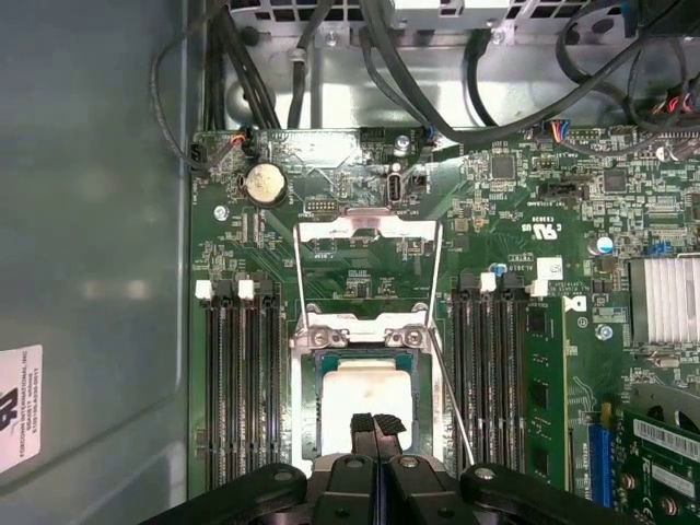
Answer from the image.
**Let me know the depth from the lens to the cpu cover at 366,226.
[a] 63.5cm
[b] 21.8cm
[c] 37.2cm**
b

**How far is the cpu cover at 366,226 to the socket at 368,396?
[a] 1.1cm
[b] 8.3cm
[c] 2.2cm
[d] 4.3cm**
b

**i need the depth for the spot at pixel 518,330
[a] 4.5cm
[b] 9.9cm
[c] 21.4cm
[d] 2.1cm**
c

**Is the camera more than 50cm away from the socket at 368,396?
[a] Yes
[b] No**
b

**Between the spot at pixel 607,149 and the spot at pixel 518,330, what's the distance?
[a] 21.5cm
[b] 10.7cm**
b

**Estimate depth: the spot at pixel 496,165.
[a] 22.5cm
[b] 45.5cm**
a

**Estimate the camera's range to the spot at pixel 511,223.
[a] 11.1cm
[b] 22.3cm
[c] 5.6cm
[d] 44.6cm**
b

